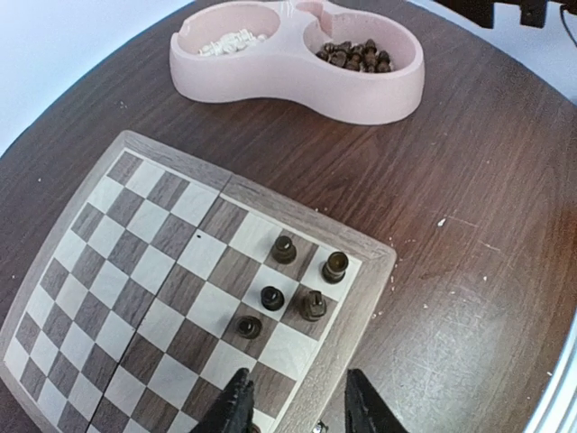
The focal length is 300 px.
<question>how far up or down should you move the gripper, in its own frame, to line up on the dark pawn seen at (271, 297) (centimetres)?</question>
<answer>2.7 cm down.</answer>
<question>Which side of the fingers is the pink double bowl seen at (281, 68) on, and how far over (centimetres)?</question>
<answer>1.9 cm to the left.</answer>
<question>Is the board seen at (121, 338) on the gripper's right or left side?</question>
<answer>Left.</answer>
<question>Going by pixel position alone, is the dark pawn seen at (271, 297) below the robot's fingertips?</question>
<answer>No.</answer>
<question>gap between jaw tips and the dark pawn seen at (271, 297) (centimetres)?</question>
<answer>8.9 cm.</answer>
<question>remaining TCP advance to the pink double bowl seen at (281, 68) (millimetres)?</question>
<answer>253 mm.</answer>
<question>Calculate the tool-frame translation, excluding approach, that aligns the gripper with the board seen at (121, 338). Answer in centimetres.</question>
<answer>13.4 cm to the left, then 7.0 cm down.</answer>
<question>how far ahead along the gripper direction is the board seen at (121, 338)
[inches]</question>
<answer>3.0 in.</answer>
